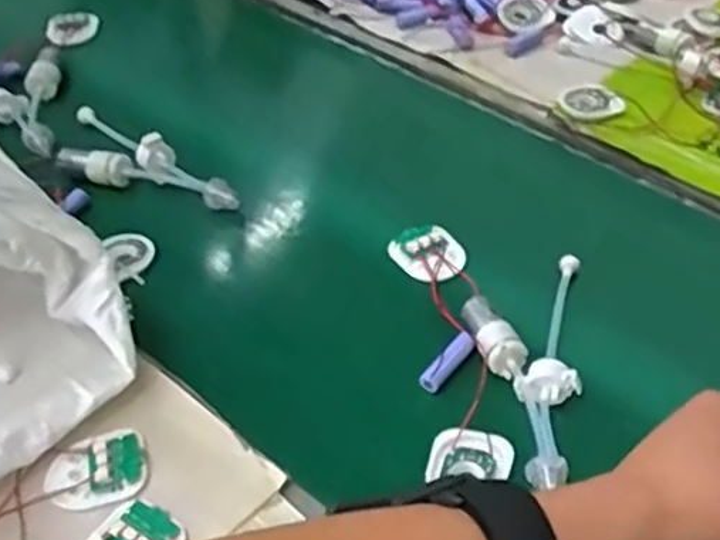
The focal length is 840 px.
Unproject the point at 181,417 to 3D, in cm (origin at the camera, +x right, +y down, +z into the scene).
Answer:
(-11.2, 9.4, 54.0)

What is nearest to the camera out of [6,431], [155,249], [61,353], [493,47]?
[6,431]

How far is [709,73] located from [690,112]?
0.059 metres

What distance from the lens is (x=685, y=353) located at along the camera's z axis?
0.623 m

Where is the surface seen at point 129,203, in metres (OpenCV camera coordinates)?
(-0.196, -0.054, 0.763)

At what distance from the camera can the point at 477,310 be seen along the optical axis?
0.573 m

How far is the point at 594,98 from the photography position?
2.542 feet

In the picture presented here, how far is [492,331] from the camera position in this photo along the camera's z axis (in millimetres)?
554

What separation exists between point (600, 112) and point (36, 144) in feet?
1.681

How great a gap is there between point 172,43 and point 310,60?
0.582 feet

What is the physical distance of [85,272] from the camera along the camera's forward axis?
55.6 cm

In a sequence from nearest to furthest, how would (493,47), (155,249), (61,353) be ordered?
1. (61,353)
2. (155,249)
3. (493,47)

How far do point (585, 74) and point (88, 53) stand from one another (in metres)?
0.533

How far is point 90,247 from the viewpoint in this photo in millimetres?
546

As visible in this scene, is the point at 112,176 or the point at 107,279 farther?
the point at 112,176

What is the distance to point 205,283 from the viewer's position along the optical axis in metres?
0.704

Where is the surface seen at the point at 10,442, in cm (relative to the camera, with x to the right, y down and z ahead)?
(-20.0, 10.1, 50.3)

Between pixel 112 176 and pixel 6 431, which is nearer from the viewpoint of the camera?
pixel 6 431

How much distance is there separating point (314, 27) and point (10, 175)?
483 millimetres

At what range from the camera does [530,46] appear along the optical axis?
2.897ft

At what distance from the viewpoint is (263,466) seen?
0.503m

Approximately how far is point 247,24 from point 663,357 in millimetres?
829

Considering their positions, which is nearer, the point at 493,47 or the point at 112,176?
the point at 112,176
